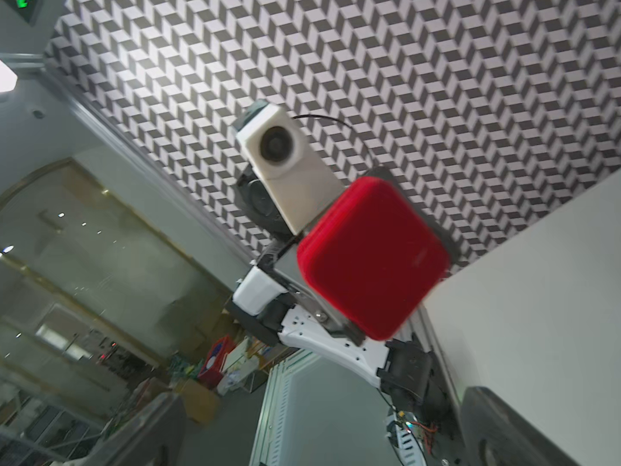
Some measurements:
1. Estimate the camera's range to the spot at [173, 26]. Don't use digits.
Five hundred thirty-one millimetres.
2. Which is further off, the spot at [495, 218] or the spot at [556, 20]?
The spot at [495, 218].
3. depth of the spot at [222, 6]
Don't use digits.
Five hundred ten millimetres.
4. From the camera, how far is the spot at [458, 71]? Don't use digits.
Five hundred twenty millimetres.
5. For this image, determine the depth of the spot at [521, 302]. Don't use digits.
Five hundred eighteen millimetres.
6. what is distance of the spot at [157, 63] to the camera
Don't use digits.
Five hundred sixty-three millimetres.
